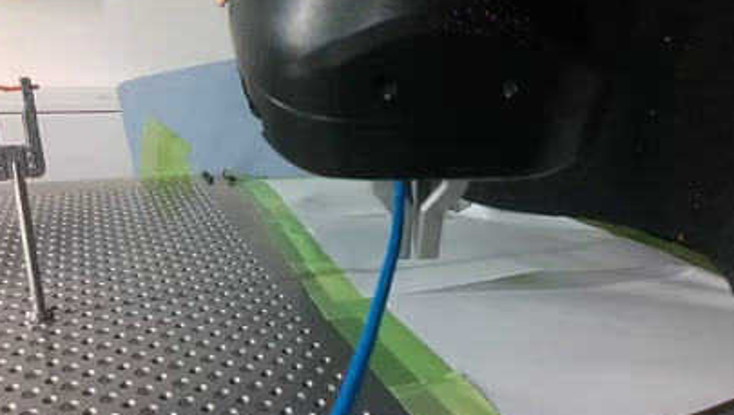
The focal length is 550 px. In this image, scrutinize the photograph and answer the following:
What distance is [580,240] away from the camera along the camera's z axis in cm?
65.8

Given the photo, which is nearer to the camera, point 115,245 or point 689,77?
point 115,245

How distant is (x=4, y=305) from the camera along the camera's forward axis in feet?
1.350

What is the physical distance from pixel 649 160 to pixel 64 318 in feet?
2.084

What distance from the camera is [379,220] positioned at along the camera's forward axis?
2.223 ft

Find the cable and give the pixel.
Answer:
(377, 299)

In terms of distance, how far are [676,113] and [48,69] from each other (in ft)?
4.175

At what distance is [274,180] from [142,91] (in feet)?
1.595

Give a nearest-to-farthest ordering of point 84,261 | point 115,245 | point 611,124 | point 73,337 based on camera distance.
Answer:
point 73,337 < point 84,261 < point 115,245 < point 611,124

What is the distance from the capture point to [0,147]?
35.5 cm

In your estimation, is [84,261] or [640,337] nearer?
[640,337]

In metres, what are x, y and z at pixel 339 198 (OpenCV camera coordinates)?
(-0.037, -0.012, 0.748)

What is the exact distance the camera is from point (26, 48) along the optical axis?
124.8 centimetres

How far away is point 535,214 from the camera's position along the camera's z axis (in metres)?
0.771

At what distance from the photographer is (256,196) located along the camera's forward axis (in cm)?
72.7

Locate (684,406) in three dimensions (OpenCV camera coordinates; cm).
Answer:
(19.9, 12.5, 34.2)

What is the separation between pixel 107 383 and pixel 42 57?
3.885ft

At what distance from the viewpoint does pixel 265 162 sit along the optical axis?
3.396 feet
